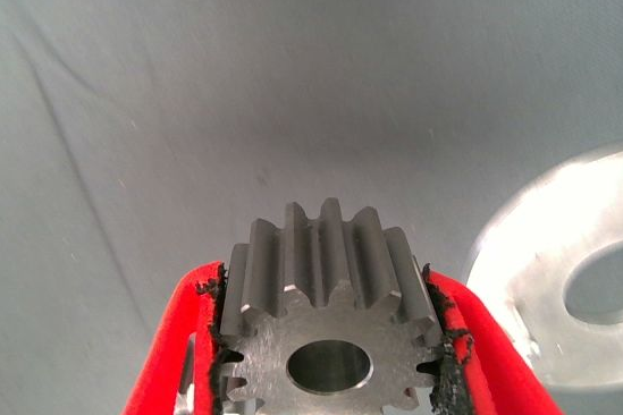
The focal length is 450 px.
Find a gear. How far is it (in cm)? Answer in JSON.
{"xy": [330, 320], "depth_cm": 7.3}
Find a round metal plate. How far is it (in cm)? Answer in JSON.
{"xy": [574, 214], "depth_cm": 18.1}
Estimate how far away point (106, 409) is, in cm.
25.6
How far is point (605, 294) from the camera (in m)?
0.209
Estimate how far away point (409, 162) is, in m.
0.179
